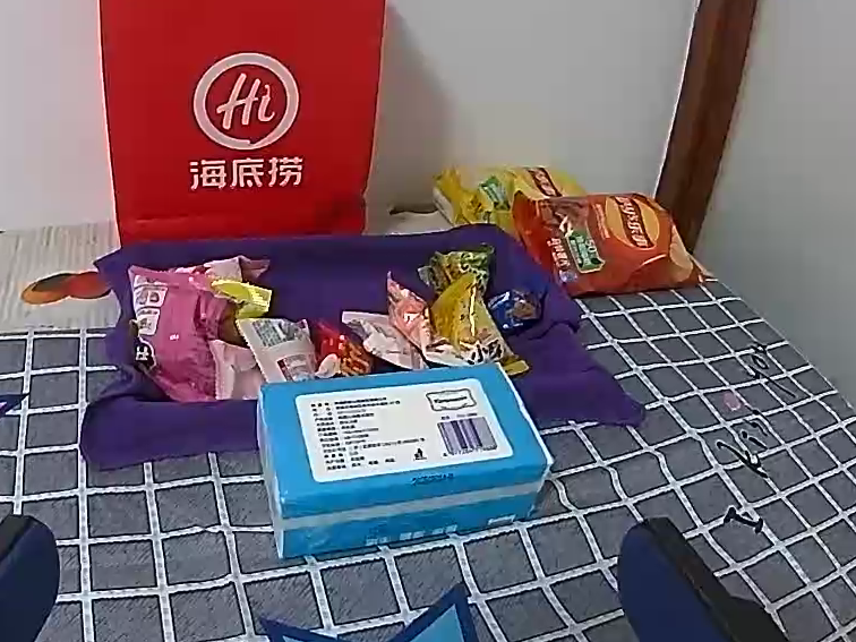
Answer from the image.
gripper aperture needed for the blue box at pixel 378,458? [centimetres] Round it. approx. 10 centimetres
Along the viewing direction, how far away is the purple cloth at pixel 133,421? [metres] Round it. approx. 0.41 metres
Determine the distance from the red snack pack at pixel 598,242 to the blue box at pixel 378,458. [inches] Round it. approx. 14 inches
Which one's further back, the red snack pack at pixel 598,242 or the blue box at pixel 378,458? the red snack pack
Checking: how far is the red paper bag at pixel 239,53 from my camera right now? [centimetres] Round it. approx. 51 centimetres
